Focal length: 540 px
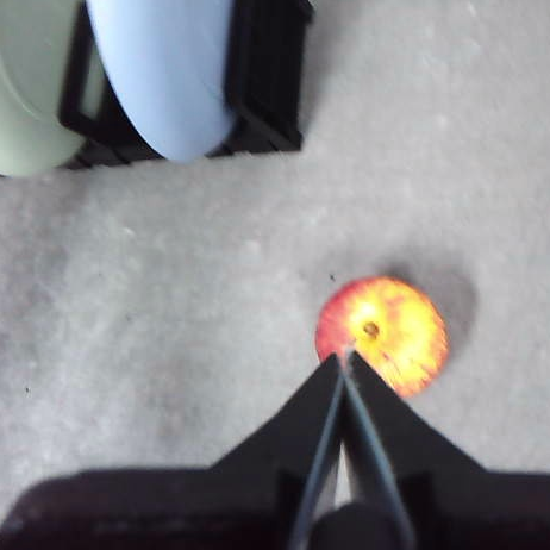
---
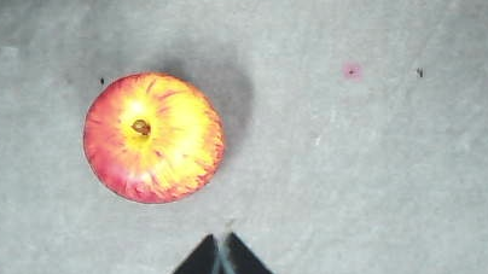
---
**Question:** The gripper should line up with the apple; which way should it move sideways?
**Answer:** left

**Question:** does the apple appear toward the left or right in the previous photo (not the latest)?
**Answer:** right

